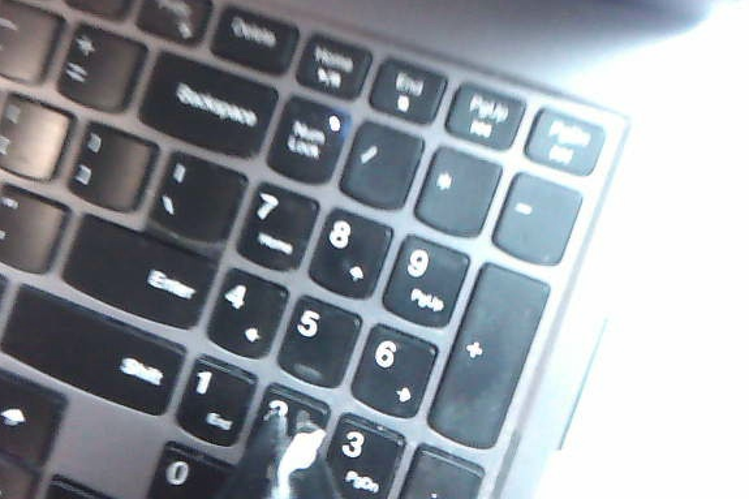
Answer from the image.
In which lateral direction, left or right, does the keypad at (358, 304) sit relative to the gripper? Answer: Right.
